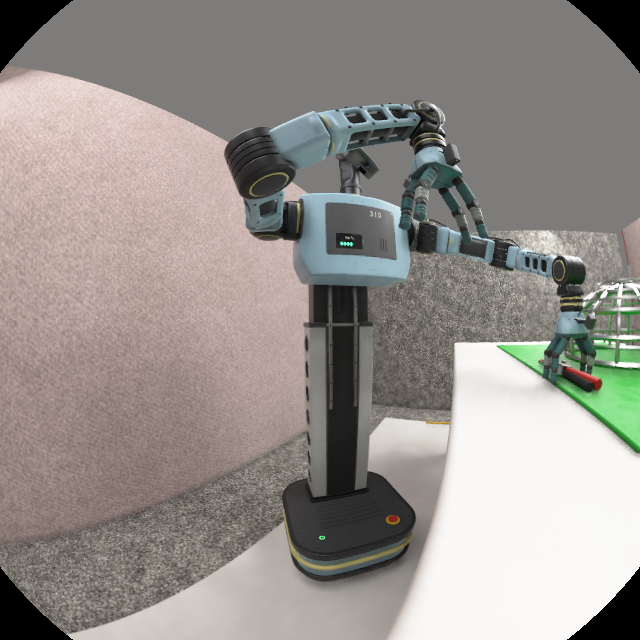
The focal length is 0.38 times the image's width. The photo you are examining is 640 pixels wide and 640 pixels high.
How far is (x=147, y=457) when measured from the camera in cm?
81.3

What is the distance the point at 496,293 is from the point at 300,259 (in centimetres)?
217.6

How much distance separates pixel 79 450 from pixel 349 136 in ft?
4.33

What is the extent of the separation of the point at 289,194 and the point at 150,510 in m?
2.30

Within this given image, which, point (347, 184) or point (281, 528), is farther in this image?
point (281, 528)

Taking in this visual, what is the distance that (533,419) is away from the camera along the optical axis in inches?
9.06

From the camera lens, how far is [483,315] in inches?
77.56

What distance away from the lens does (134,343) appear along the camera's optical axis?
840mm

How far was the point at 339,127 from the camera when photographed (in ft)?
0.87

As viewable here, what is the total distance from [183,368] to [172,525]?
79.2 cm

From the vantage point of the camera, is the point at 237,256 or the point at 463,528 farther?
the point at 237,256

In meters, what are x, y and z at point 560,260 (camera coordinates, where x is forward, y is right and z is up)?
(0.320, 0.502, 0.124)

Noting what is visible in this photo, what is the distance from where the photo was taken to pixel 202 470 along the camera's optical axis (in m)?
1.07

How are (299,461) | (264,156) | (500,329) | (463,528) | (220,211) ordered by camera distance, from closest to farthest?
(463,528) → (264,156) → (220,211) → (299,461) → (500,329)

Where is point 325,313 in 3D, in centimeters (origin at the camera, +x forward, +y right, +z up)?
(75.2, 1.7, 2.0)

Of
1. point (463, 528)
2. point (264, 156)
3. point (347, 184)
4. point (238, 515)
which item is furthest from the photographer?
point (238, 515)

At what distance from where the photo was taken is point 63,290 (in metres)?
0.55

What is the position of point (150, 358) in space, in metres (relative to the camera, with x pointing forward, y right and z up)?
(0.905, -0.763, -0.173)

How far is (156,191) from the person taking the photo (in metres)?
0.88

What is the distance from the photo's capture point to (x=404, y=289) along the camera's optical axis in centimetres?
239.3

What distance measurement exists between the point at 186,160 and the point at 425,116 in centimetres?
127.0

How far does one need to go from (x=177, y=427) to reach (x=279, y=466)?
707mm

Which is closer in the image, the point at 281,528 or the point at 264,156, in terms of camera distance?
the point at 264,156
